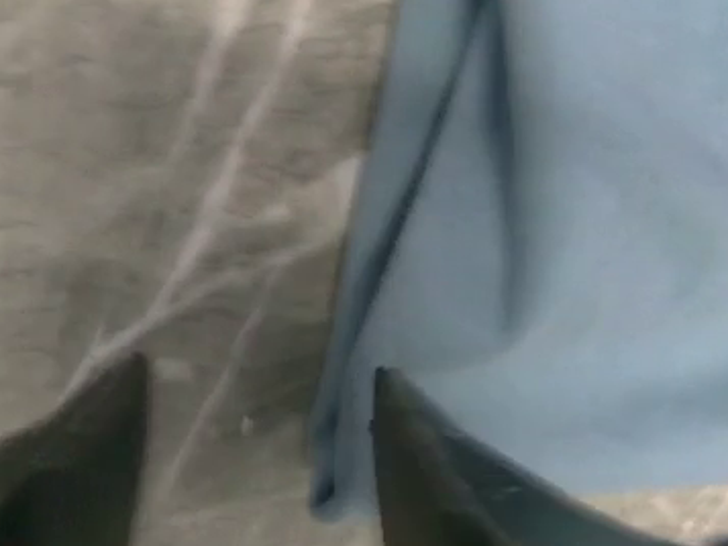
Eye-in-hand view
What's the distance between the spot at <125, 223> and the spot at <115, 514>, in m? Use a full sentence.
Going straight from the spot at <125, 223> to the spot at <115, 514> covers 0.060 m.
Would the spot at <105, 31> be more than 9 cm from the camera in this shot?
Yes
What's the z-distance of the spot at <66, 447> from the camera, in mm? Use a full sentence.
From the lens, the spot at <66, 447> is about 97 mm away.
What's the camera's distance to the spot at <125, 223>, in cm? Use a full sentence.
The distance from the camera to the spot at <125, 223> is 15.4 cm.
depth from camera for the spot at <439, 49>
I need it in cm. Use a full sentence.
The spot at <439, 49> appears at a camera distance of 17.4 cm.
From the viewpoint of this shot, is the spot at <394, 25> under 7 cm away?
No
